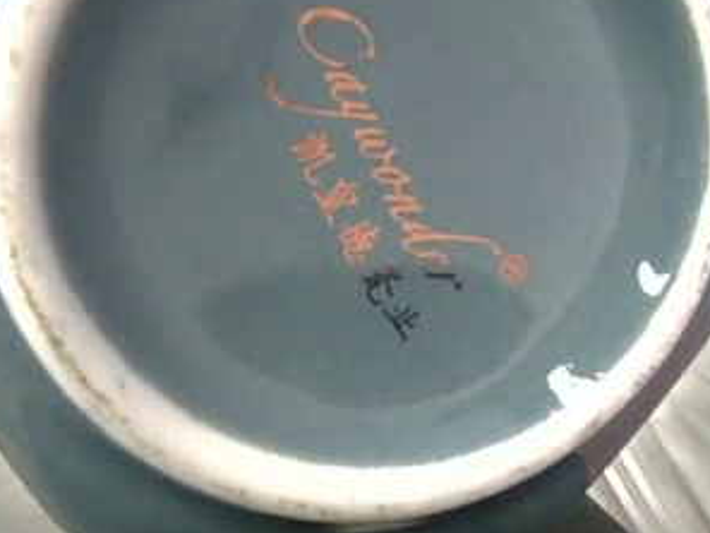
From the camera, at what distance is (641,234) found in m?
0.063

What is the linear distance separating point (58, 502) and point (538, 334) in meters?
0.035

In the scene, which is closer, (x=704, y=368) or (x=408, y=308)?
(x=408, y=308)

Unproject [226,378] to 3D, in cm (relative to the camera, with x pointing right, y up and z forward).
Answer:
(-0.8, -0.7, 6.2)

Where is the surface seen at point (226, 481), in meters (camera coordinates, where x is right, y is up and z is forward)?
(-0.008, -0.014, 0.062)

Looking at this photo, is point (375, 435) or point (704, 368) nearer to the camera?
point (375, 435)

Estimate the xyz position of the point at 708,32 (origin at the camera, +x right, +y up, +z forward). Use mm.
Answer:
(23, 15, 59)

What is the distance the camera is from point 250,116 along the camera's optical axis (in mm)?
58

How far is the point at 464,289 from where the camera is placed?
6.3 cm

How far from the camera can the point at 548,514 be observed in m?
0.076

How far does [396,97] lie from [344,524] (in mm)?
31

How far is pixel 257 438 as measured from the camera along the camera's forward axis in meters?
0.062

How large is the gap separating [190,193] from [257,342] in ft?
0.034

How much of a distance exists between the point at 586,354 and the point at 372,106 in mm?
22

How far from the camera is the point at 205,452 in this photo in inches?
2.41

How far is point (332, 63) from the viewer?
0.058 m

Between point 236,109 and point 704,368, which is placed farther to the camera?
point 704,368

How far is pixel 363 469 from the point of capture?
2.54 inches

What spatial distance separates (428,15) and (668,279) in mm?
24

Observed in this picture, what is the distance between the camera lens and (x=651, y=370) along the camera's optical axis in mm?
64

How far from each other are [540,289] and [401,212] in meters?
0.011
